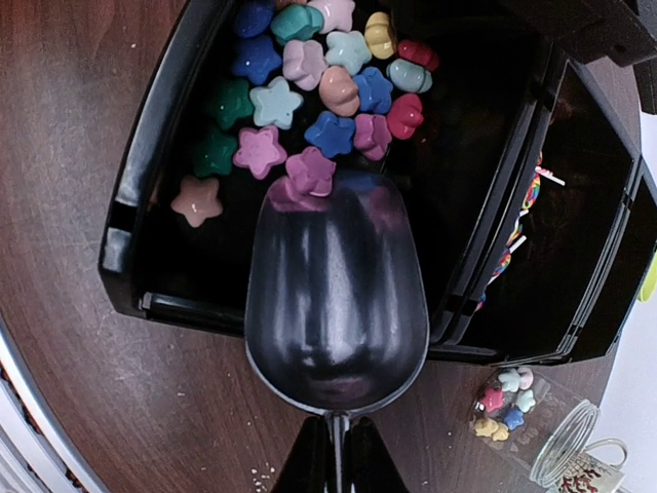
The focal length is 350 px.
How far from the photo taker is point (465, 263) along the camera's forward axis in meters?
0.121

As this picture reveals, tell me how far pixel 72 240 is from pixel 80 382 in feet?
0.259

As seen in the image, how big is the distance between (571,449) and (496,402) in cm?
8.9

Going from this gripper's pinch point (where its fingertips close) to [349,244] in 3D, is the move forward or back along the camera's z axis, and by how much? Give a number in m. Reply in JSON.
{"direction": "forward", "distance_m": 0.023}

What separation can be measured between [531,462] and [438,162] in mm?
250

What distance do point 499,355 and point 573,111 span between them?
0.519 ft

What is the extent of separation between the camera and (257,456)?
19.9cm

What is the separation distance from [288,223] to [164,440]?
16.1 centimetres

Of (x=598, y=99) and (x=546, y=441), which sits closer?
(x=598, y=99)

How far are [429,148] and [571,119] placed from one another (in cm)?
10.5

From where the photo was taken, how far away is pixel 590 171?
0.181m

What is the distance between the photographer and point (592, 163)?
0.179 metres

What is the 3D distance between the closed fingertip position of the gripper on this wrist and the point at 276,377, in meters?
0.024

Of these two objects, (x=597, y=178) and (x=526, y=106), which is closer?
(x=526, y=106)

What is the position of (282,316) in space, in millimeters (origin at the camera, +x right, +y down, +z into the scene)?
(-15, 22, 104)

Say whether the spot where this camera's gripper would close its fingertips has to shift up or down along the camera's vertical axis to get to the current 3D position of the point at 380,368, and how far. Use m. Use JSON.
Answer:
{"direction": "up", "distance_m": 0.017}

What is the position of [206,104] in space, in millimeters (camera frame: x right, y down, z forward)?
(-51, -56, 126)

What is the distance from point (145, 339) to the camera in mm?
157

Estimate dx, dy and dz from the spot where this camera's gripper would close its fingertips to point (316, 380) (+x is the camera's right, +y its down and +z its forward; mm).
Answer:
(-7, -15, 4)

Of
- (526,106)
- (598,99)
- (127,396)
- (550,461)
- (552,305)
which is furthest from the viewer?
(550,461)

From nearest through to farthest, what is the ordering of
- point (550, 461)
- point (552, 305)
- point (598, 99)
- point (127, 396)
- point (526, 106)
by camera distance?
point (526, 106)
point (598, 99)
point (127, 396)
point (552, 305)
point (550, 461)

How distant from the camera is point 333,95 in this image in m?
0.131

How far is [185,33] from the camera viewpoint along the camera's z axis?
6.5 centimetres

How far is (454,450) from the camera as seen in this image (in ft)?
0.954

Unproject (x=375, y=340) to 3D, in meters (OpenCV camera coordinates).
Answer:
(0.013, 0.029, 0.103)

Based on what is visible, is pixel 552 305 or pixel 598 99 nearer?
pixel 598 99

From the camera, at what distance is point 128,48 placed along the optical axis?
12.5 centimetres
